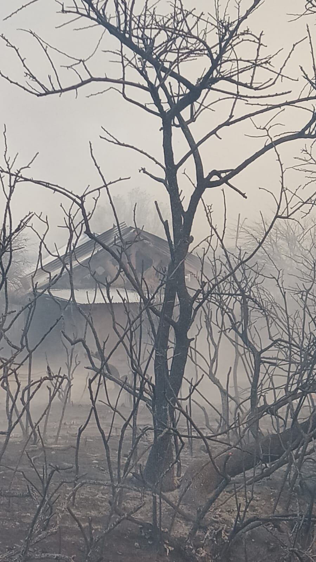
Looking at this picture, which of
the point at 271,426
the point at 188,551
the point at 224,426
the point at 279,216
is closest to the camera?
the point at 188,551

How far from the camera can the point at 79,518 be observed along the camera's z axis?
424 centimetres

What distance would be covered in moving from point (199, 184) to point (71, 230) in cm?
175

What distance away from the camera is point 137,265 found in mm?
20266

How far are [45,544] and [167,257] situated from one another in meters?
16.9

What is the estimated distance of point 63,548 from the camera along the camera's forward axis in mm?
3688

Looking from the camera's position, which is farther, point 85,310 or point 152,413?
point 85,310

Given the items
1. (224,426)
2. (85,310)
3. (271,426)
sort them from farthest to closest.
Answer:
(85,310)
(271,426)
(224,426)

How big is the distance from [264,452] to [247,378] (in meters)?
16.8

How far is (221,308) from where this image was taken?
579 centimetres

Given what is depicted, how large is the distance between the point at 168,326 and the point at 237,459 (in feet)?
4.87

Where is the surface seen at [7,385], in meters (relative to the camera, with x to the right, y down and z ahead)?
(-1.40, 0.97, 4.66)

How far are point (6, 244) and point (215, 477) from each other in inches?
127

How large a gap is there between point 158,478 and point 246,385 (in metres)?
14.4

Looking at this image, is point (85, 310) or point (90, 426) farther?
point (85, 310)

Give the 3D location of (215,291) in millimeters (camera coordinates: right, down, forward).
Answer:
(739, 131, 6418)

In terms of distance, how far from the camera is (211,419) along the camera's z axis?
1132cm

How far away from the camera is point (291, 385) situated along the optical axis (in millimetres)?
4449

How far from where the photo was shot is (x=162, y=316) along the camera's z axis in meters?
4.71

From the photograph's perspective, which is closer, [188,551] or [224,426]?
[188,551]

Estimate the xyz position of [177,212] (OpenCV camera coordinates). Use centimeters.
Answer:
(21, -73, 535)

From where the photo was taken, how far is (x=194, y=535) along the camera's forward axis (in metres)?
4.00

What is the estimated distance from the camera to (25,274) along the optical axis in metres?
25.1
